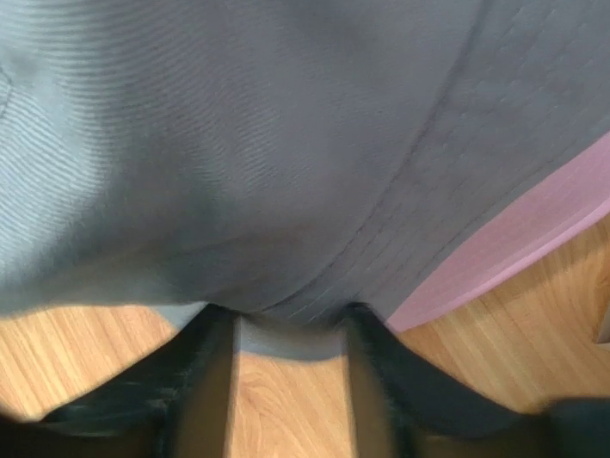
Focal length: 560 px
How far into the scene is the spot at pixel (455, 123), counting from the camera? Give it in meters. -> approx. 0.111 meters
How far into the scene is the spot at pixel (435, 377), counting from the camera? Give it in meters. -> approx. 0.092 meters
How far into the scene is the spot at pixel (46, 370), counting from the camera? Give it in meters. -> approx. 0.309 meters
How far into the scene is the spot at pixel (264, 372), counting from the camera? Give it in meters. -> approx. 0.289 meters
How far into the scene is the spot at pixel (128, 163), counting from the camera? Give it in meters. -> approx. 0.076 meters
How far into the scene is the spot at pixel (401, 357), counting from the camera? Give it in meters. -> approx. 0.100 meters
